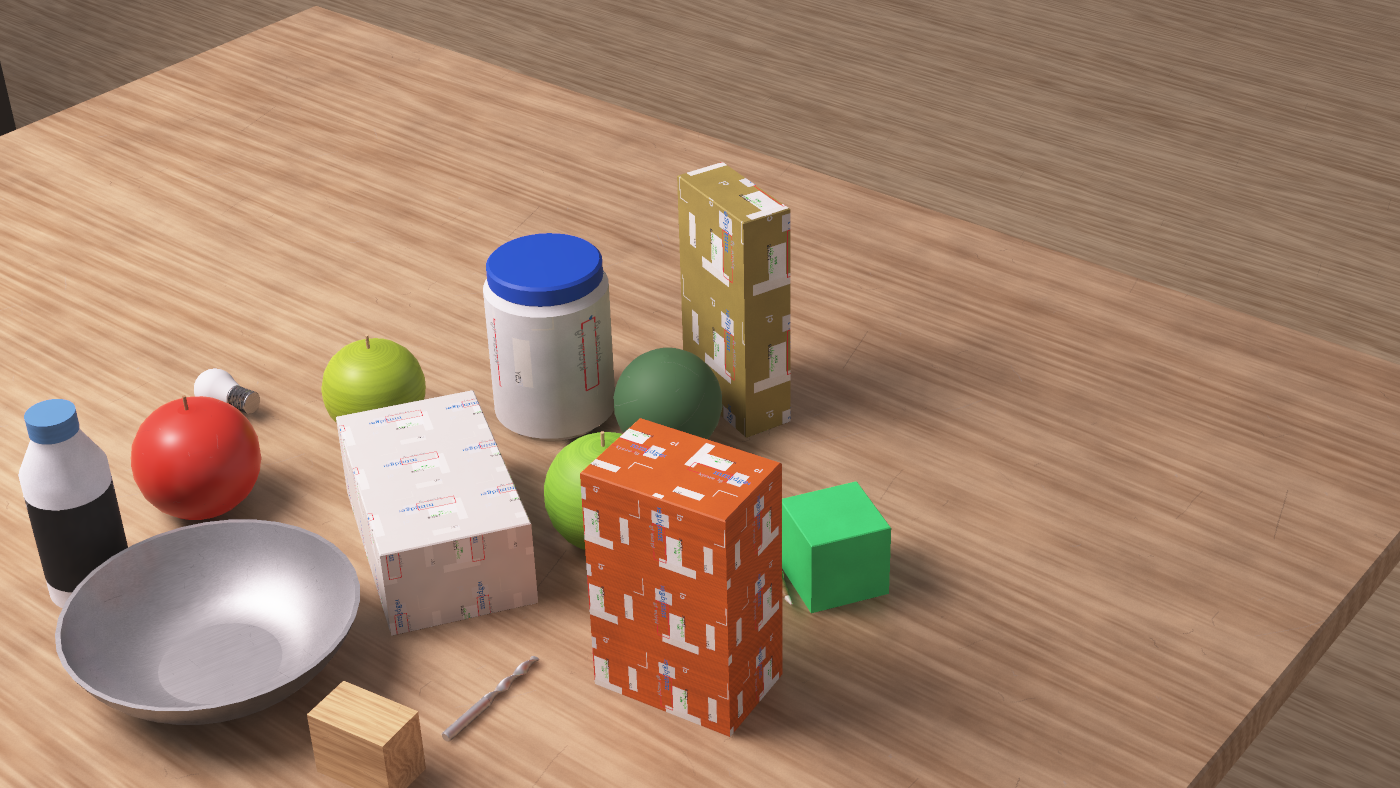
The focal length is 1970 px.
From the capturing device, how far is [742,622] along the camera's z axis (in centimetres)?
109.3

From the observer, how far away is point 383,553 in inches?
46.11

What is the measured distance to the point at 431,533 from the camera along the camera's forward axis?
1.19 m

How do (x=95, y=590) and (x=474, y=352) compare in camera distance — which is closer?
(x=95, y=590)

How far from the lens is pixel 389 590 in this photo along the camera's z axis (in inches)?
46.68

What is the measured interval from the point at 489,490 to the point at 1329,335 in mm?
1853

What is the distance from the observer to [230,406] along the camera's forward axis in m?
1.30

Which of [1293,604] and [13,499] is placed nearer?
[1293,604]

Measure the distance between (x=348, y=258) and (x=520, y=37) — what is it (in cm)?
219.6

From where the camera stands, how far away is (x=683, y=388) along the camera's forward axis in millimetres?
1313

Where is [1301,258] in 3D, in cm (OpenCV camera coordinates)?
(90.1, -20.3, 294.9)

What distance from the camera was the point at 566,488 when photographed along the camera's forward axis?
4.037ft

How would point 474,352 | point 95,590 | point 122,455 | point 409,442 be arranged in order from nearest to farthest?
1. point 95,590
2. point 409,442
3. point 122,455
4. point 474,352

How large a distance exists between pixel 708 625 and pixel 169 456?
1.303 ft

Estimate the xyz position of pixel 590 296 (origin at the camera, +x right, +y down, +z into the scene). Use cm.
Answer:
(-7.4, -6.6, 132.9)

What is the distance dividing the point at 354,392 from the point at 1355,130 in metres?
2.42

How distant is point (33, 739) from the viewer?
113.6cm
